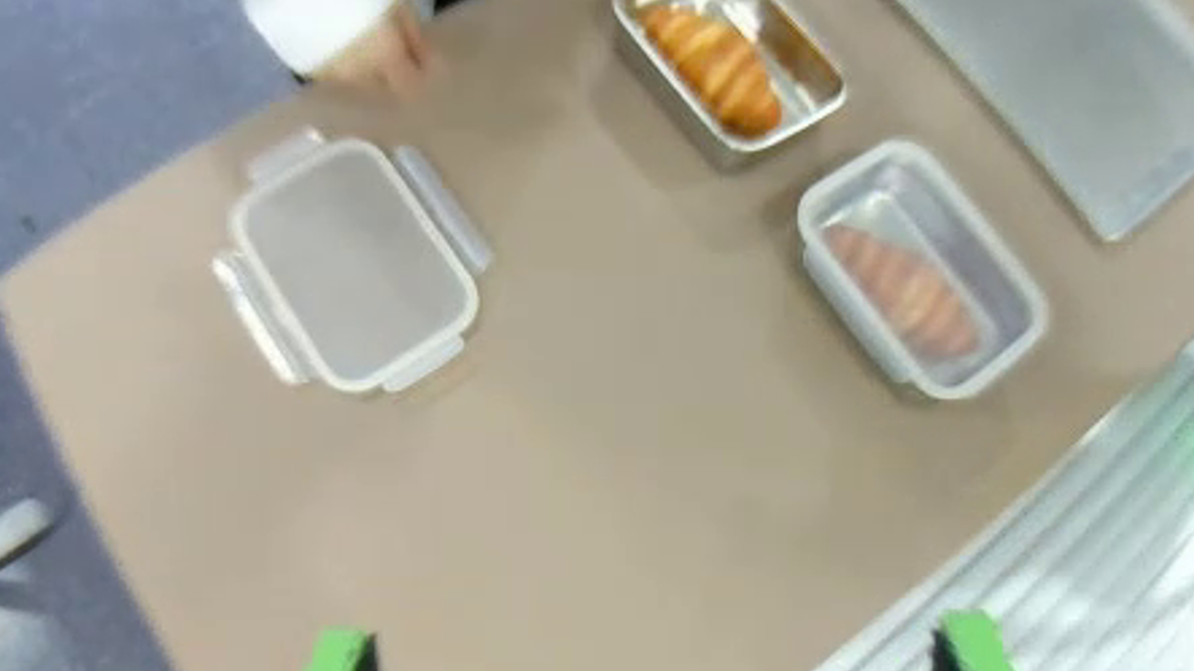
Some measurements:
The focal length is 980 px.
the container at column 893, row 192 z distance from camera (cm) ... 76.4
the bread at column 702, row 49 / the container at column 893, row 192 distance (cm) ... 19.1
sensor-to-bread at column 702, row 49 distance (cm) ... 74.8
